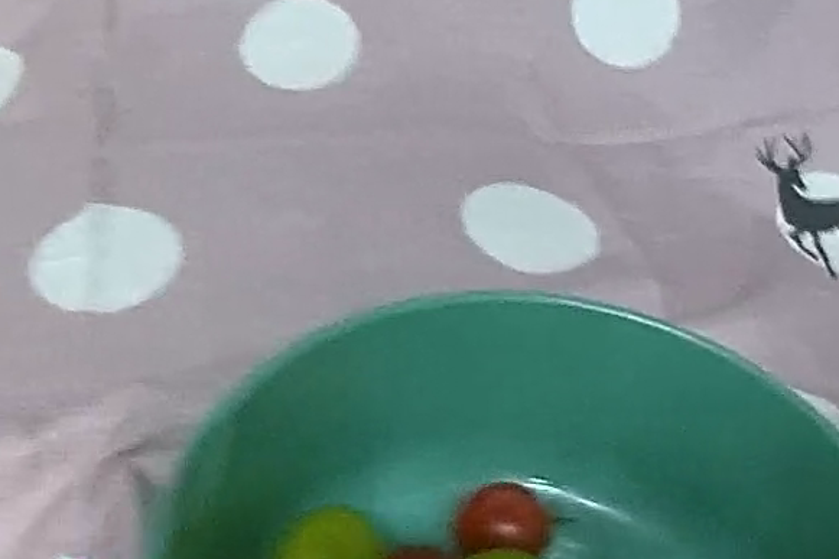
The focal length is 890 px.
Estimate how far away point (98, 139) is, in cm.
42.2
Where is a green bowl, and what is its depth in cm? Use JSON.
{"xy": [718, 512], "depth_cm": 28.7}
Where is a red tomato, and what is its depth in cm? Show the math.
Pixel: (493, 517)
Opposite edges: (454, 518), (550, 518)
Size in pixels = 550 − 454 = 96 px
Actual size ≈ 3.1 cm
Depth = focal length × actual size ÷ size in pixels = 890 × 3.1 ÷ 96 = 28.7 cm
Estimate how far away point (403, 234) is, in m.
0.415
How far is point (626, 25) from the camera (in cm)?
53.0
